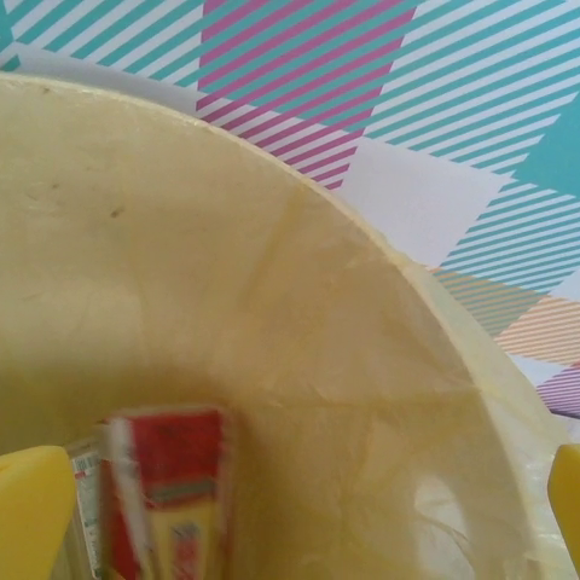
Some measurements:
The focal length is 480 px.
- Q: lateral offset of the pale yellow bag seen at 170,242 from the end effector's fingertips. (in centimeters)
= left: 5.6
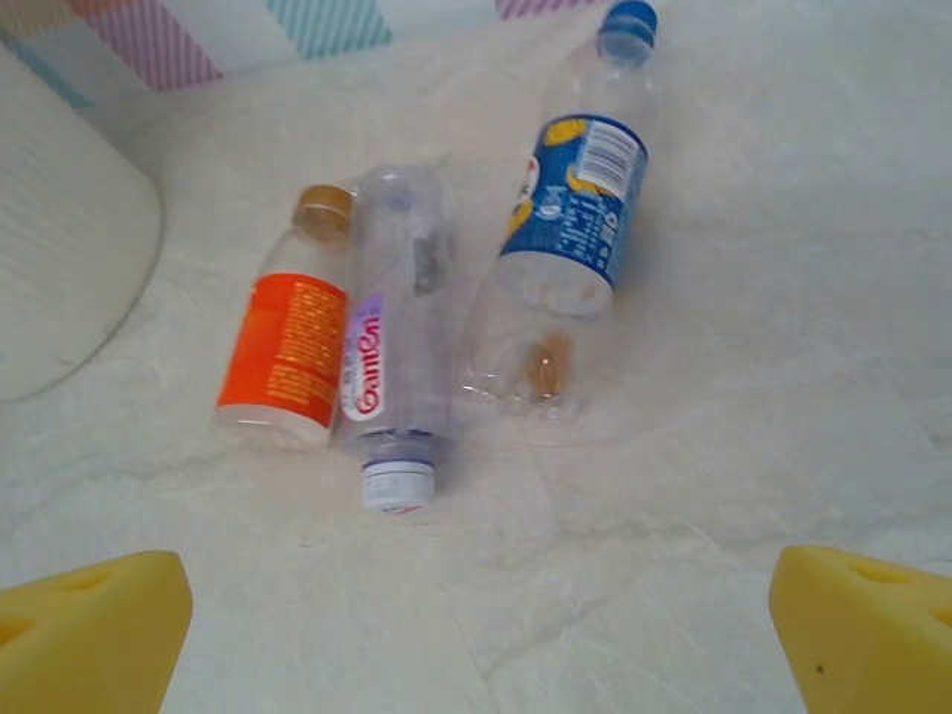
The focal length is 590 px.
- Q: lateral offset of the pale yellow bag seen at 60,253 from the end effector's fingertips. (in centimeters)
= left: 27.0
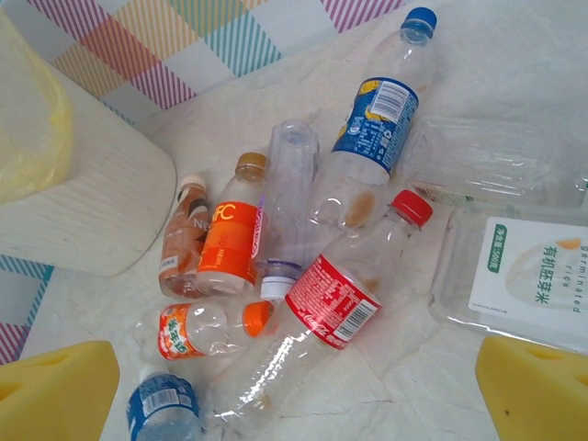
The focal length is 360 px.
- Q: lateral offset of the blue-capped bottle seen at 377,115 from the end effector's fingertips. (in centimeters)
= right: 7.2
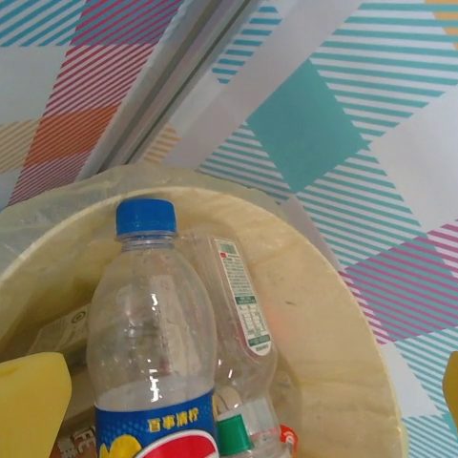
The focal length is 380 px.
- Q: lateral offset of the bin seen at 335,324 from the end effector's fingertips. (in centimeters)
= right: 6.2
